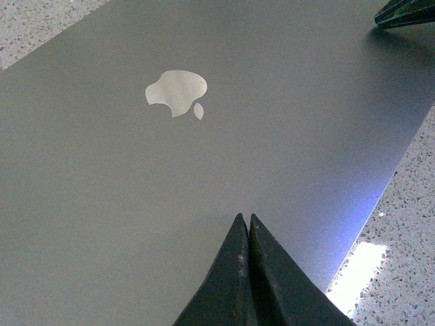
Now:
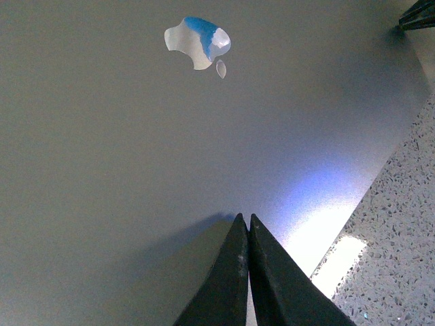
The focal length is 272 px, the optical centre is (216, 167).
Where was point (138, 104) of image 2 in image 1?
[133, 181]
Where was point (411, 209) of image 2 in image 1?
[390, 233]
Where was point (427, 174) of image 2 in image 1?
[405, 198]
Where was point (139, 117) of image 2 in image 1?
[135, 193]
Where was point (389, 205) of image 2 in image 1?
[368, 232]
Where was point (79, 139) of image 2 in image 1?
[90, 217]
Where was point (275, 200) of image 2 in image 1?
hidden
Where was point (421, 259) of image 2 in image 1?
[401, 280]
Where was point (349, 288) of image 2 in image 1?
hidden
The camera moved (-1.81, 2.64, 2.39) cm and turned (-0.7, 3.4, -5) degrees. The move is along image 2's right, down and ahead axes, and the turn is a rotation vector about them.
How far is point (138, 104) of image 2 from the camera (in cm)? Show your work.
In image 1: (133, 181)
Lens distortion: small
Corrected for the turn = (133, 181) rotated by (0.7, -3.4, 5) degrees = (114, 170)
Disparity in y = 170 − 104 = 66 px
Pixels from centre = 170 − 167 = 3 px
Depth = (focal length × move down − pixels from centre × move ahead) ÷ disparity = (272 × 2.64 − 3 × 2.39) ÷ 66 = (718.08 − 7.17) ÷ 66 = 710.91 ÷ 66 = 10.8 cm
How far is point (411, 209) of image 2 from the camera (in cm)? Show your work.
In image 1: (390, 233)
Lens distortion: small
Corrected for the turn = (390, 233) rotated by (0.7, -3.4, 5) degrees = (362, 241)
Disparity in x = 362 − 411 = -49 px
Pixels from centre = 362 − 216 = 146 px
Depth = (focal length × move right − pixels from centre × move ahead) ÷ disparity = (272 × (-1.81) − 146 × 2.39) ÷ (-49) = (-492.32 − 348.94) ÷ (-49) = -841.26 ÷ (-49) = 17.2 cm
